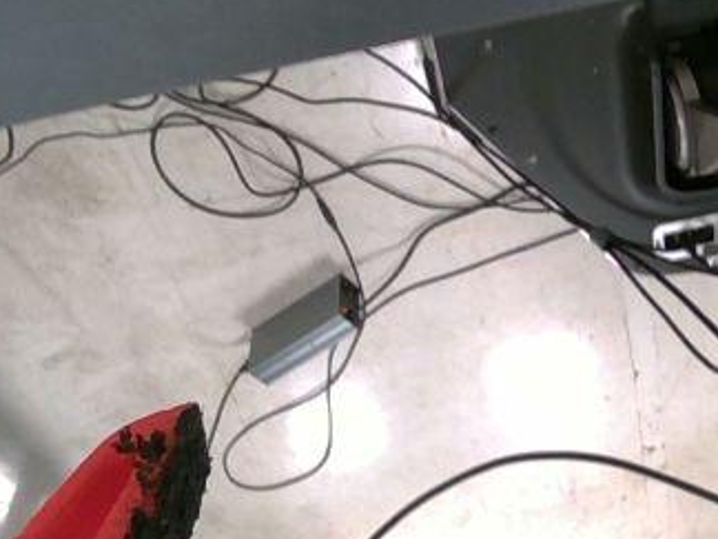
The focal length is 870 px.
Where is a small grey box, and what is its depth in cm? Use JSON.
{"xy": [324, 313], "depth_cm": 151.2}
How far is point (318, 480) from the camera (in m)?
1.969
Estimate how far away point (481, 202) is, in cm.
147.1
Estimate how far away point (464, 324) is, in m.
1.671
